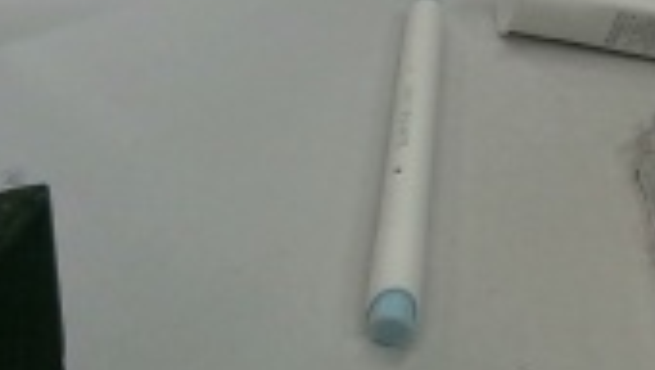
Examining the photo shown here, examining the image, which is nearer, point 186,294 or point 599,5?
point 186,294

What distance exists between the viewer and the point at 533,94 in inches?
10.94

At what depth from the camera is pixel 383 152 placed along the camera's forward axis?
9.68 inches

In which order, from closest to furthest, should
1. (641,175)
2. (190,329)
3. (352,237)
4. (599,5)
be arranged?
(190,329) → (352,237) → (641,175) → (599,5)

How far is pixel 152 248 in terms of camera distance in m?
0.206

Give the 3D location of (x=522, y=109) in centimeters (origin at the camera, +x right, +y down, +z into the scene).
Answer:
(6.3, -2.4, 27.1)

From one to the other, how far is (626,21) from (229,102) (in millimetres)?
141

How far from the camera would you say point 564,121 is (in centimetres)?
27.0

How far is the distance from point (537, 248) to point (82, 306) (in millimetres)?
118

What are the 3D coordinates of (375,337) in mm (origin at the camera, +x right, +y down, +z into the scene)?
(11, 35, 192)

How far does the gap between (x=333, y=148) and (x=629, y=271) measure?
0.288 ft

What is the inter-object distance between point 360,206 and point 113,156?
69 mm

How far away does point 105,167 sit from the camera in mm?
224

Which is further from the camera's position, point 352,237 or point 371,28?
point 371,28

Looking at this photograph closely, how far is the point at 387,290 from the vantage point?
19.2 centimetres

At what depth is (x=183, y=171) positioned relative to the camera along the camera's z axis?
22.7 cm

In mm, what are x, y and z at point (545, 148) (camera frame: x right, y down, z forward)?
(67, -11, 258)

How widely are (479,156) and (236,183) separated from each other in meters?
0.074

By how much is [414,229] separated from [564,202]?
0.186ft

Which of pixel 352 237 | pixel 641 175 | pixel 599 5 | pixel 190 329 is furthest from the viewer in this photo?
pixel 599 5

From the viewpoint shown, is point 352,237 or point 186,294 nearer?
point 186,294

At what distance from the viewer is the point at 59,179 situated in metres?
0.219

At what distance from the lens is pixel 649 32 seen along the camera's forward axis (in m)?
0.291
